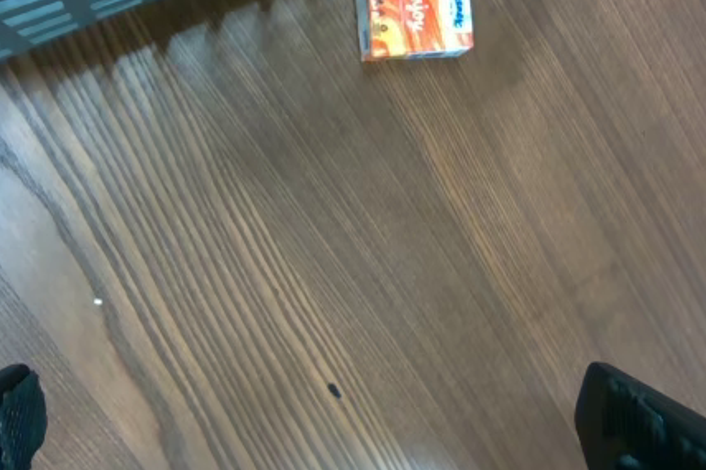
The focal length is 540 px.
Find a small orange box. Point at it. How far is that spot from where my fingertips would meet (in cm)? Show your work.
Where the fingertips would meet: at (305, 393), depth ≈ 9.5 cm
Small orange box: at (414, 5), depth ≈ 34.6 cm
Forward = object depth − fingertip depth = 34.6 − 9.5 = 25.1 cm
Right of the fingertips ≈ 6.8 cm
Down from the fingertips ≈ -16.2 cm
Straight-line distance = √(forward² + right² + down²) = √(25.1² + 6.8² + (-16.2)²) = 30.6 cm
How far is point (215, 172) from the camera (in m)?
0.35
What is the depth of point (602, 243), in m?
0.41
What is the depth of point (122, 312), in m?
0.34
